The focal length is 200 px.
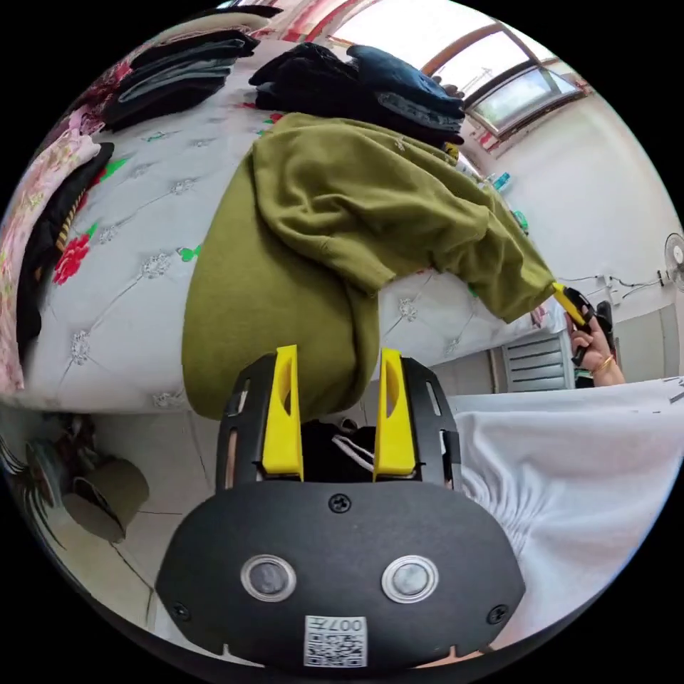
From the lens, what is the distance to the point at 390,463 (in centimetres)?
6.3

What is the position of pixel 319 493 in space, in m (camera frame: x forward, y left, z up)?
(0.048, 0.007, -0.042)

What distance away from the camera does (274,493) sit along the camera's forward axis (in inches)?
1.85

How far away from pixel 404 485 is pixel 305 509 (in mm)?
30

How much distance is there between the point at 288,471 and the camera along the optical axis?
6.1cm

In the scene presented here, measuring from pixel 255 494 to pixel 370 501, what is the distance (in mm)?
34

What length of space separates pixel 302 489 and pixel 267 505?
0.038 feet

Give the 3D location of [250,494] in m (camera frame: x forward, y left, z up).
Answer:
(0.046, 0.028, -0.043)

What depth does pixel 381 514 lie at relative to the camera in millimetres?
43

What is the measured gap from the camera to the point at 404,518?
0.138 ft

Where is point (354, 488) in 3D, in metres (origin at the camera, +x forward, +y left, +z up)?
(0.050, -0.003, -0.041)

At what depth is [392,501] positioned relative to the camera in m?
0.046

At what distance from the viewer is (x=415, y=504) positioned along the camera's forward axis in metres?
0.045

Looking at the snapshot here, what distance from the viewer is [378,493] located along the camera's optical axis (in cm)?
4.8

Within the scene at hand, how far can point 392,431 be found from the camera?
0.243ft

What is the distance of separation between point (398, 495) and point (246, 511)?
44 mm
